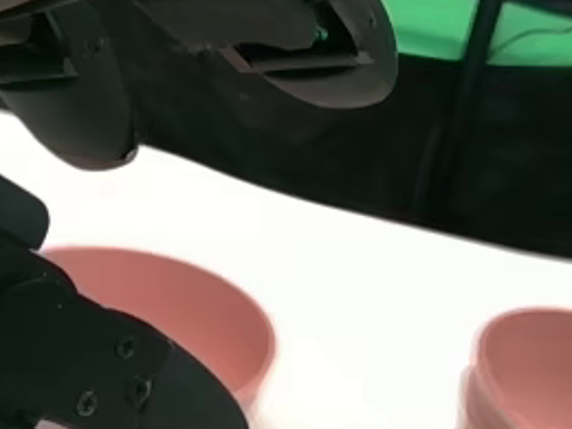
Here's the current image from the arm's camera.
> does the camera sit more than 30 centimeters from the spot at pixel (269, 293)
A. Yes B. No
A
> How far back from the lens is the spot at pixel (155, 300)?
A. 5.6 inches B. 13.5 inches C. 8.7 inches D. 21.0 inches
B
